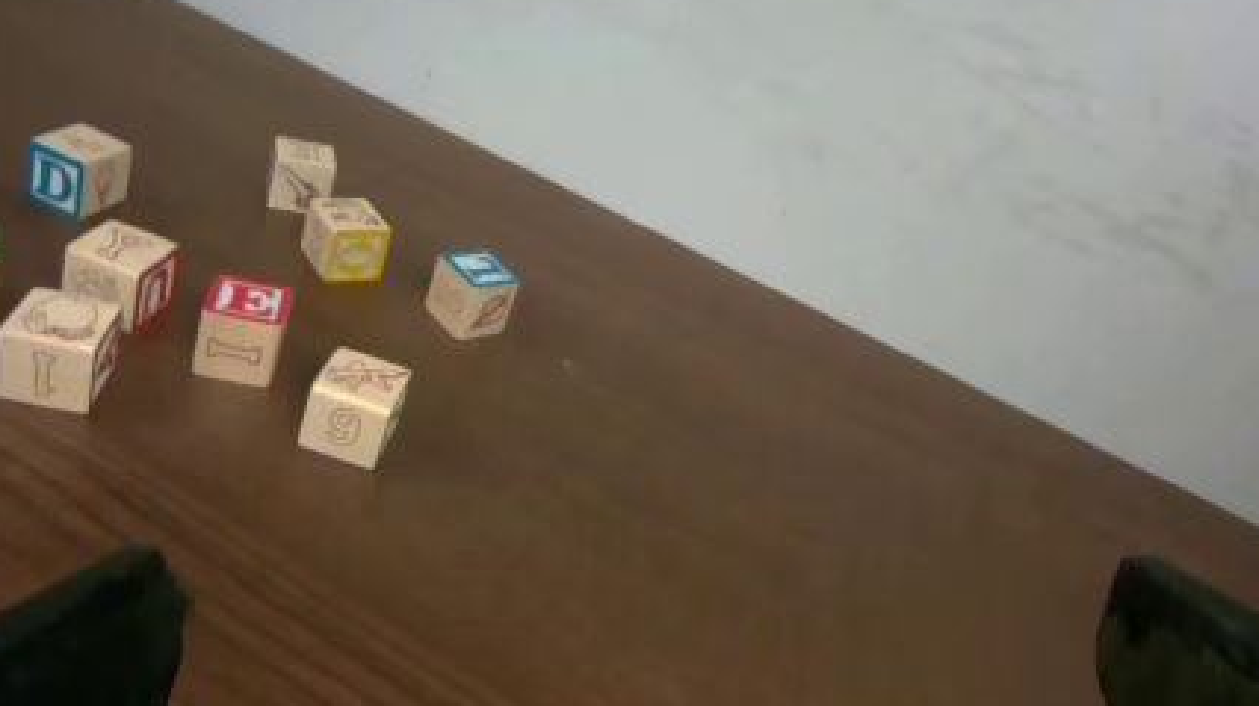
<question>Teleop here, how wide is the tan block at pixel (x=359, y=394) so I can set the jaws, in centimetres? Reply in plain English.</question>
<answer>3.3cm or so.</answer>
